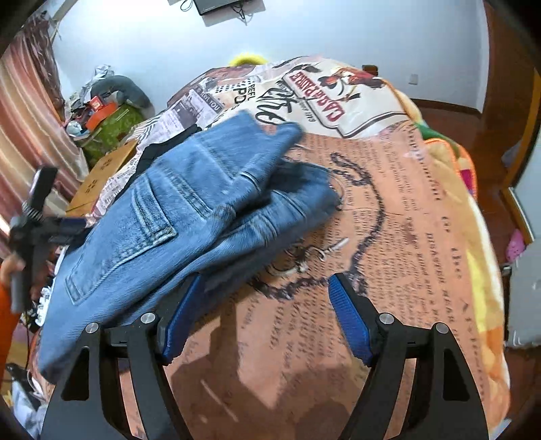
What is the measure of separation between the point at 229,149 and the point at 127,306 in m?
0.133

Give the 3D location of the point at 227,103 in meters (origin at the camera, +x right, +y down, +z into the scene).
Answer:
(-0.108, -0.363, 0.544)

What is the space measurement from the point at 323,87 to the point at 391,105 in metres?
0.167

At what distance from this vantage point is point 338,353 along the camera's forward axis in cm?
12.3

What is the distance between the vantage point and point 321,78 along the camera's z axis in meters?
0.394

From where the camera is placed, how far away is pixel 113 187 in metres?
0.458

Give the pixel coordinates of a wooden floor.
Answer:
(450, 118)

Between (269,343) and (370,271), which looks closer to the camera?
(269,343)

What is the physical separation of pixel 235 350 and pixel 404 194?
10.10 inches

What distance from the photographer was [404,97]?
28.9 cm

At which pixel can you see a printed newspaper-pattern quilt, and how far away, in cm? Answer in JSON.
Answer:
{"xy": [389, 220], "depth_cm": 20.7}

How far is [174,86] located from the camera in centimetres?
126.8

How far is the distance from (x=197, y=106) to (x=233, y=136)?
1.858ft

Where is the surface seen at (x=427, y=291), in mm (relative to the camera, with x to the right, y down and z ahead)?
(155, 63, 145)

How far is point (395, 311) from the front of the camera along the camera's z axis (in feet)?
0.458

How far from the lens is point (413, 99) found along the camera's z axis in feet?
3.729

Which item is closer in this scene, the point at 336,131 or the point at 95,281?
the point at 95,281

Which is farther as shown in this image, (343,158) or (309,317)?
(343,158)

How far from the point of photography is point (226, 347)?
0.119 meters
